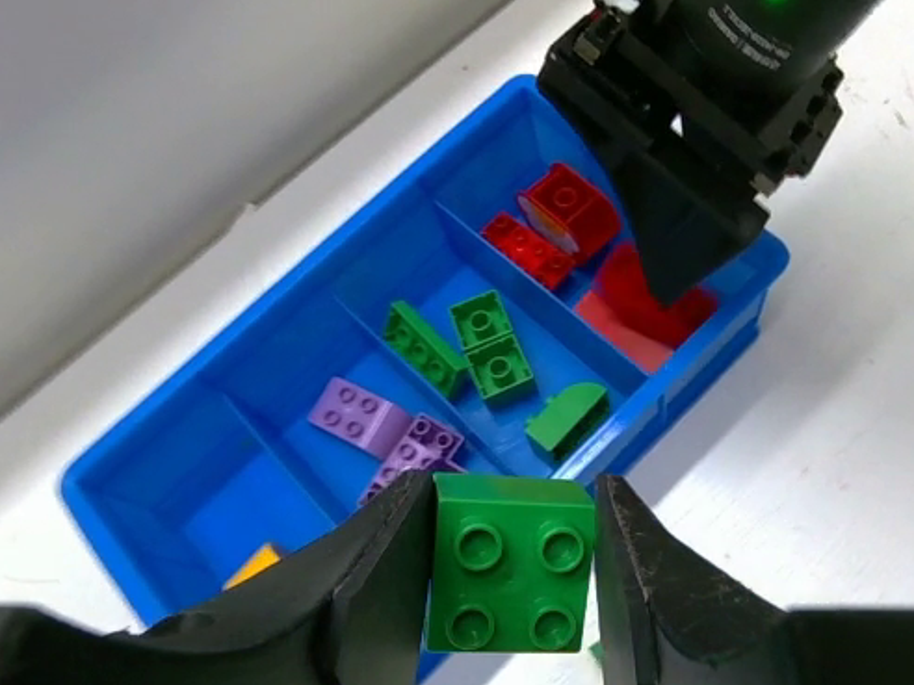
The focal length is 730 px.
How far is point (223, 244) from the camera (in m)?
0.52
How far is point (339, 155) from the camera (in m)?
0.53
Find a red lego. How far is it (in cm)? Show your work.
Pixel: (567, 210)
Edges: (539, 182), (604, 246)
Apparent size = √((604 - 539)² + (246 - 182)²) = 91 px
Actual size ≈ 5.5 cm
Distance from the camera = focal length × actual size / apparent size = 730 × 5.5 / 91 = 44.1 cm
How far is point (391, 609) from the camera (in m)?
0.10
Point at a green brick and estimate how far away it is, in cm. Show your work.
Pixel: (513, 544)
Edges: (506, 653), (517, 478)
Apparent size = √((517 - 506)² + (653 - 478)²) = 175 px
Actual size ≈ 3.3 cm
Distance from the camera = focal length × actual size / apparent size = 730 × 3.3 / 175 = 13.8 cm
